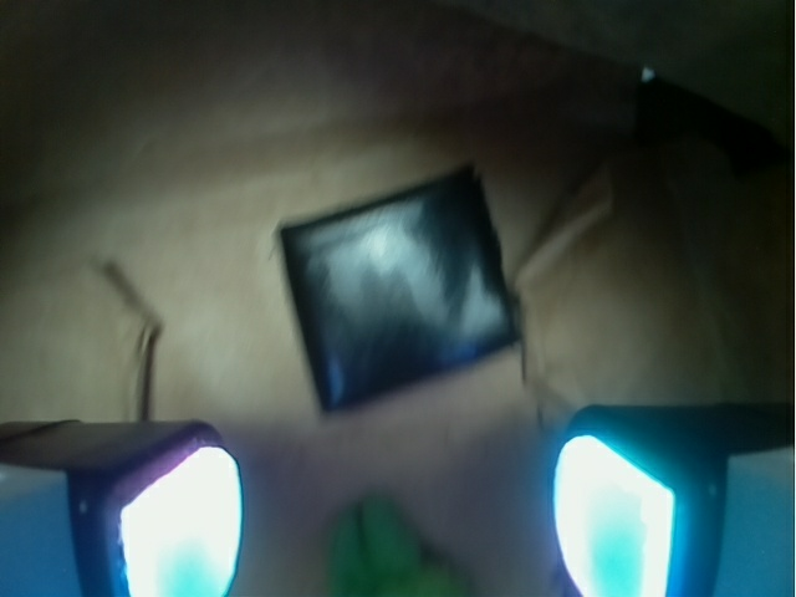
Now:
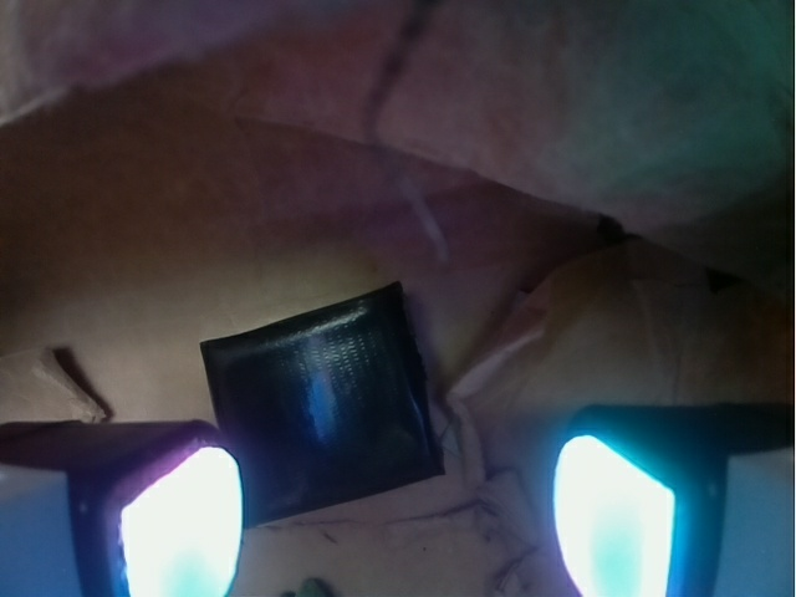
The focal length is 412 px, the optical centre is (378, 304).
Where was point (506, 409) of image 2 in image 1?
[560, 304]
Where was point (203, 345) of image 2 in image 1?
[279, 232]
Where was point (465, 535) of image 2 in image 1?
[524, 427]
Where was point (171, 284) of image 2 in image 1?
[224, 191]
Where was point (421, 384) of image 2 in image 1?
[495, 264]
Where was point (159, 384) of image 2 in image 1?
[216, 293]
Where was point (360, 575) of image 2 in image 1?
[424, 473]
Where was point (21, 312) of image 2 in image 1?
[61, 227]
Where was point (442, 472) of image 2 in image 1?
[519, 345]
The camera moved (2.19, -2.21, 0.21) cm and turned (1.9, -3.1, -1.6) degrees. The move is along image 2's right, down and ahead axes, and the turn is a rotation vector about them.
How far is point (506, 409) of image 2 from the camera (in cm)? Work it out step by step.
Match in image 1: (560, 304)
Lens distortion: small
With the camera's turn undone = (560, 304) rotated by (-1.9, 3.1, 1.6) degrees = (587, 323)
Parallax in y = 323 - 409 = -86 px
Pixels from centre = 323 - 304 = 19 px
Depth = (focal length * move down - pixels from centre * move ahead) / parallax = (412 * (-2.21) - 19 * 0.21) / (-86) = (-910.52 - 3.99) / (-86) = -914.51 / (-86) = 10.6 cm
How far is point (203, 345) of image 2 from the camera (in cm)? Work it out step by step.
Match in image 1: (279, 232)
Lens distortion: small
With the camera's turn undone = (279, 232) rotated by (-1.9, 3.1, 1.6) degrees = (305, 244)
Parallax in x = 305 - 203 = 102 px
Pixels from centre = 305 - 378 = -73 px
Depth = (focal length * move right - pixels from centre * move ahead) / parallax = (412 * 2.19 - (-73) * 0.21) / 102 = (902.28 - (-15.33)) / 102 = 917.61 / 102 = 9.0 cm
